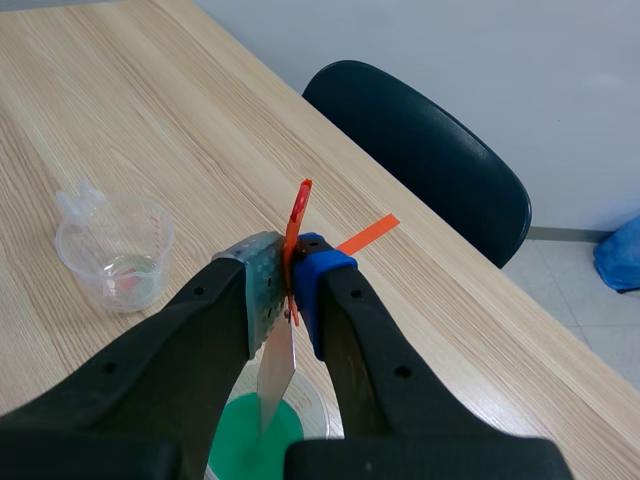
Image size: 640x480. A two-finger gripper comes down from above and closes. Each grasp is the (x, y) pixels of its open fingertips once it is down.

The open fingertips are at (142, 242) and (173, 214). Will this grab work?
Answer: Yes

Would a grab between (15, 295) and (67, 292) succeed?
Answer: No

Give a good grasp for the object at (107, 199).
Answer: [[54, 244], [99, 244]]

